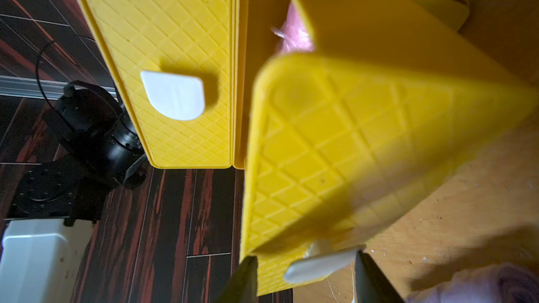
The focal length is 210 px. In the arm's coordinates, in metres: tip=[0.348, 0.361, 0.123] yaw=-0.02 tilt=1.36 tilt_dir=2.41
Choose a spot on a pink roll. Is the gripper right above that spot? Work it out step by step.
Pink roll: pixel (496, 300)
Going straight down, the gripper lands at: (490, 251)
Error right in the image: about 0.021 m
Error up in the image: about -0.013 m
Image right, in the arm's axes = (cos(yaw), sin(yaw)) = (cos(-0.02), sin(-0.02)) = (1.000, -0.020)
Image up, in the arm's axes = (-sin(yaw), cos(yaw)) = (0.020, 1.000)
Move = error right * image right + error up * image up = 0.021 * (1.000, -0.020) + (-0.013) * (0.020, 1.000) = (0.021, -0.013) m
Target = tip + move = (0.348, 0.361) + (0.021, -0.013) = (0.369, 0.348) m
Distance to move = sqrt(0.021^2 + (-0.013)^2) = 0.025 m
Lined up (within 0.02 m)? 0.025 >= 0.02, so no
